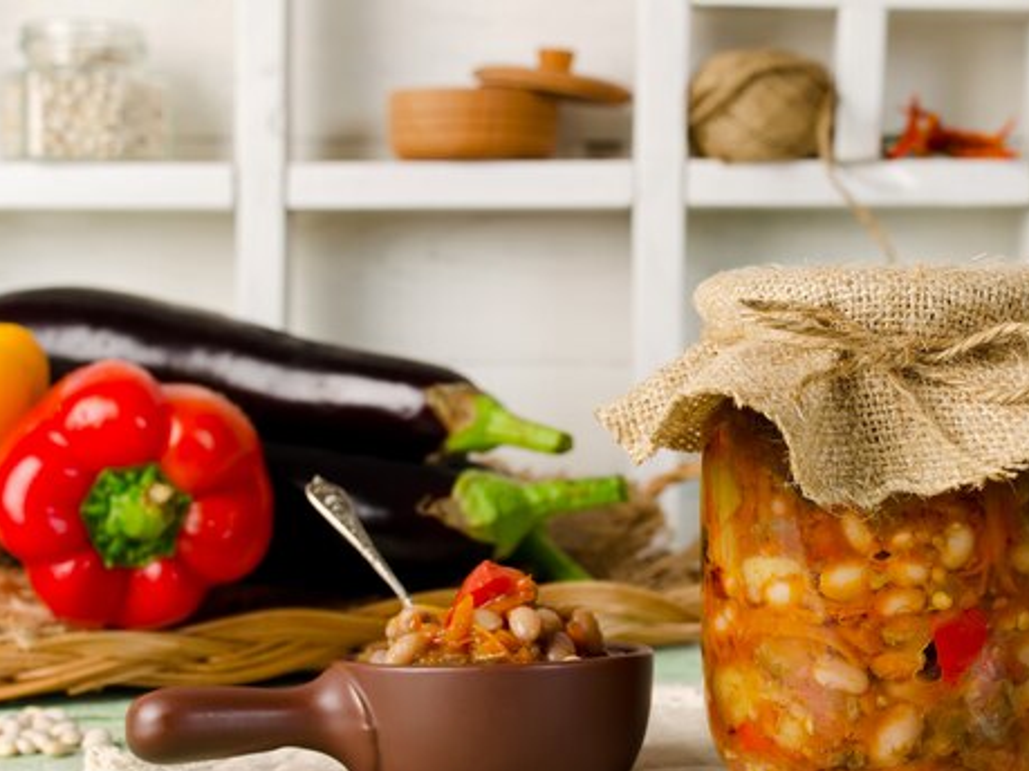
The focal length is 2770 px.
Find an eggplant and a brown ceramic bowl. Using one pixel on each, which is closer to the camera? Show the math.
Eggplant: at (276, 377), depth ≈ 97.3 cm
Brown ceramic bowl: at (429, 727), depth ≈ 63.9 cm
Compare the depths: 63.9 < 97.3
Closer: brown ceramic bowl
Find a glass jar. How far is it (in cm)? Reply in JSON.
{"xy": [900, 646], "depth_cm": 59.3}
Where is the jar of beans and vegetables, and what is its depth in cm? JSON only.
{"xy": [906, 532], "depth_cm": 59.1}
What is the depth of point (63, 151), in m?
1.115
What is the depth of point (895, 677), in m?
0.594
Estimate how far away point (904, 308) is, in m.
0.589
